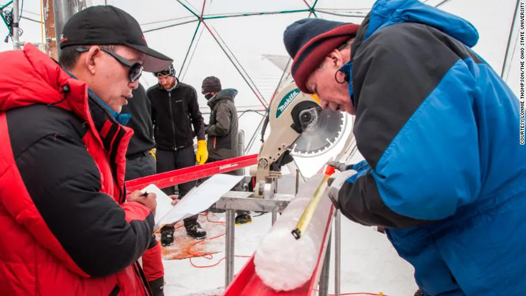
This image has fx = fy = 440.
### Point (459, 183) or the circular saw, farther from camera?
circular saw

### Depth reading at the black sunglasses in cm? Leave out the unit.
107.1

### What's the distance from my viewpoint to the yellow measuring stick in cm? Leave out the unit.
101.0

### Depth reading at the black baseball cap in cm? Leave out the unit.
105.5

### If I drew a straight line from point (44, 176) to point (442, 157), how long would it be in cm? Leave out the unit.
75.3

